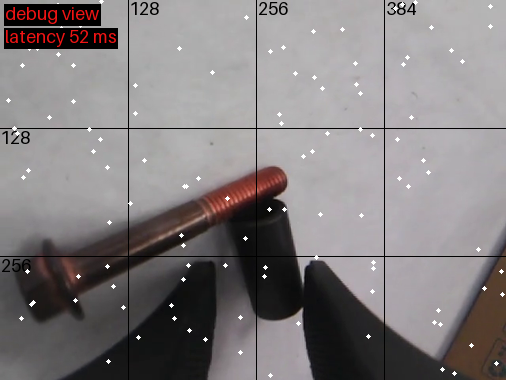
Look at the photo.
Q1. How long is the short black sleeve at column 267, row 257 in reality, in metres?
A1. Looks like 0.037 meters.

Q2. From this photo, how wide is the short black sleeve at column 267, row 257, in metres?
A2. My estimate is 0.017 meters.

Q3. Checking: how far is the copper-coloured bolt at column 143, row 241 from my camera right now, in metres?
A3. Depth: 0.101 meters.

